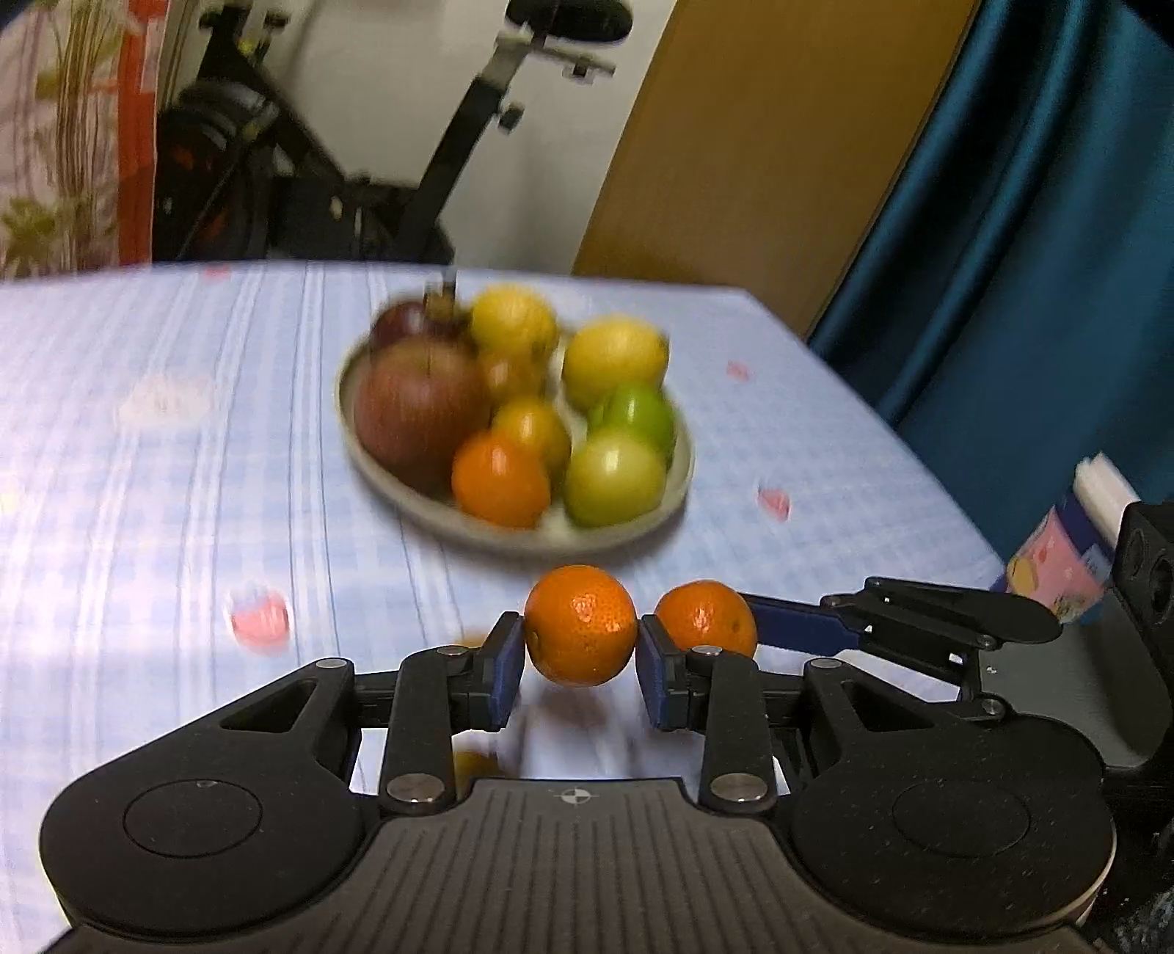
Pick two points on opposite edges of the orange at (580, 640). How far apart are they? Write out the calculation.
Physical size ≈ 3.5 cm
Opposite edges: (580, 565), (580, 686)
Apparent size = 686 − 565 = 121 px
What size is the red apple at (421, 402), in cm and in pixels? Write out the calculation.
Physical size ≈ 6.1 cm
Opposite edges: (381, 464), (459, 346)
Apparent size = √((459 − 381)² + (464 − 346)²) = 141 px
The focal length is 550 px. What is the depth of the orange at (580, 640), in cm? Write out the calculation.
Distance from the camera = focal length × physical size / apparent size = 550 × 3.5 / 121 = 15.9 cm
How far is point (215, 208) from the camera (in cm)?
79.7
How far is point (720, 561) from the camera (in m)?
0.28
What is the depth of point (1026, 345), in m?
0.40
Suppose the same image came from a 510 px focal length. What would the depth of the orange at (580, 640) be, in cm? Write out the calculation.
Distance from the camera = focal length × physical size / apparent size = 510 × 3.5 / 121 = 14.8 cm
